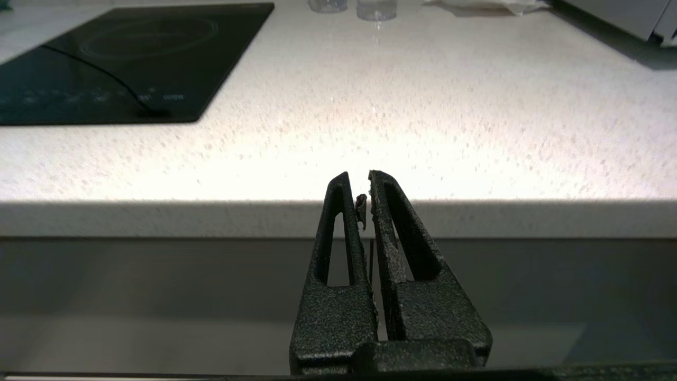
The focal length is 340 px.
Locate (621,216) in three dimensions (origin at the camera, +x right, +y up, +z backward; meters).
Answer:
(0.186, -0.016, -0.220)

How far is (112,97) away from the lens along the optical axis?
0.32m

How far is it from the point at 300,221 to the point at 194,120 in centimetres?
13.9

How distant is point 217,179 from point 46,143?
0.16 metres

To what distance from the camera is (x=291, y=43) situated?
426mm

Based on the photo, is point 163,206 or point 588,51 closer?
point 163,206

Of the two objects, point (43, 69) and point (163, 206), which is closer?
point (163, 206)

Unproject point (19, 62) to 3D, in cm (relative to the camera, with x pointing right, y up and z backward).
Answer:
(-37.7, 15.4, -39.7)

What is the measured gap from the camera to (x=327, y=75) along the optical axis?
351 millimetres

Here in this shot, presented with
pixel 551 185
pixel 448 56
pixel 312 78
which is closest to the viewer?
pixel 551 185

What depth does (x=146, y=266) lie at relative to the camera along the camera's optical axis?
28.4 cm

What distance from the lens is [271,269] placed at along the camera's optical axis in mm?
281

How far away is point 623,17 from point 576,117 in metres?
0.22

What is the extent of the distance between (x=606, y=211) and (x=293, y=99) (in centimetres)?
25.6

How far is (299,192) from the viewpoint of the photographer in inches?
8.80

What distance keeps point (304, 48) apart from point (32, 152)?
0.29 m

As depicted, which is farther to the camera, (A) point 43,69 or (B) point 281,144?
(A) point 43,69

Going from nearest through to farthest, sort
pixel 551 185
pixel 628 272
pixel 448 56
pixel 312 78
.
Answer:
pixel 551 185 → pixel 628 272 → pixel 312 78 → pixel 448 56

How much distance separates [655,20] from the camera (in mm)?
352

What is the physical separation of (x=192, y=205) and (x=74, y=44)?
381 mm

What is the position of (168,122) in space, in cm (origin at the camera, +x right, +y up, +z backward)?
(-14.6, 6.0, -29.1)

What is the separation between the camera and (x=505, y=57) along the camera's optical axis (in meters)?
0.38

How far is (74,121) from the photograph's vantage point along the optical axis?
11.60 inches
